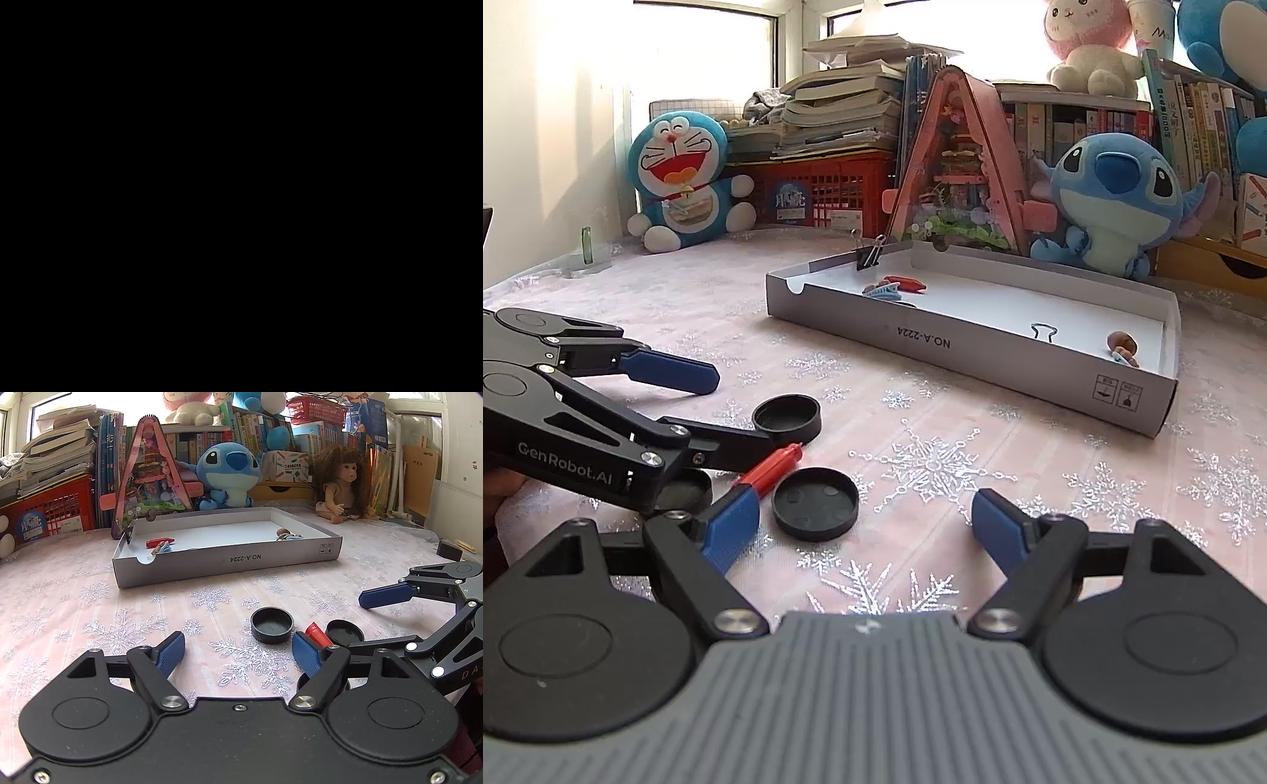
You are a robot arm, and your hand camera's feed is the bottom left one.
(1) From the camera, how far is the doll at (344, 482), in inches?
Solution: Roughly 21 in
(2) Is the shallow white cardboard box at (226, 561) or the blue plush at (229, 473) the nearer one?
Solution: The shallow white cardboard box
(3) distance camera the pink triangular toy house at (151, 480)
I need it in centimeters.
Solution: Roughly 39 cm
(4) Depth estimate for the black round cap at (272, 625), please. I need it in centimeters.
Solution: Roughly 17 cm
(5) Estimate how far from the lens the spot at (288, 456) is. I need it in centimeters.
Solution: Roughly 57 cm
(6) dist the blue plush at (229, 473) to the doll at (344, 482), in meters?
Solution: Roughly 0.34 m
